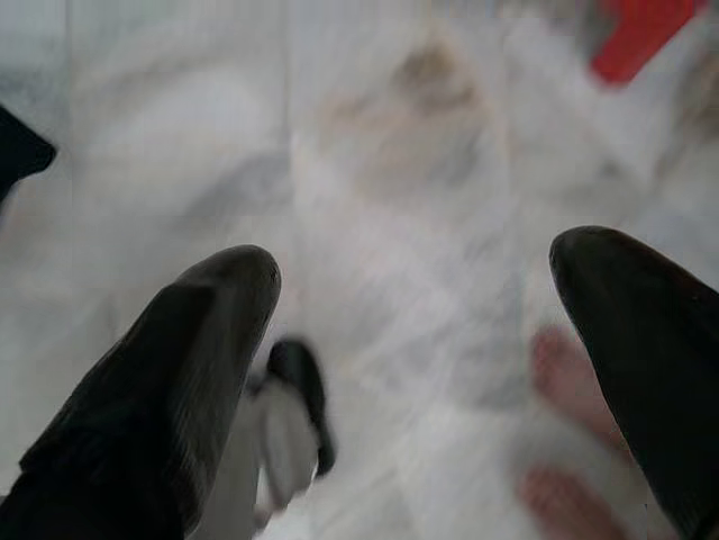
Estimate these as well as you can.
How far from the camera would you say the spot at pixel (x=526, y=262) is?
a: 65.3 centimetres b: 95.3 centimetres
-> a: 65.3 centimetres
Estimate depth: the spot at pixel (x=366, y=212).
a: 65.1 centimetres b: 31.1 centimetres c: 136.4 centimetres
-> a: 65.1 centimetres
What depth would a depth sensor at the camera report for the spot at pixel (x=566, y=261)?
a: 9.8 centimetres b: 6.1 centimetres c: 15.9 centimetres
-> a: 9.8 centimetres
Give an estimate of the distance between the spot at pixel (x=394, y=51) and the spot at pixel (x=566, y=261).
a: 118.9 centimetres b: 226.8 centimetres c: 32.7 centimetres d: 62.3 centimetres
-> d: 62.3 centimetres
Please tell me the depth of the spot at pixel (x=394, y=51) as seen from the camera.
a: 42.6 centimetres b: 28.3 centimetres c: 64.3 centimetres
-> c: 64.3 centimetres
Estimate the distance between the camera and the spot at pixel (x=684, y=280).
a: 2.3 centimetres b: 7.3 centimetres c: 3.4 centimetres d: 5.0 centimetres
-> b: 7.3 centimetres
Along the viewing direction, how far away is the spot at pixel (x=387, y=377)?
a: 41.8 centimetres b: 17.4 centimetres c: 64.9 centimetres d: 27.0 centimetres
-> c: 64.9 centimetres
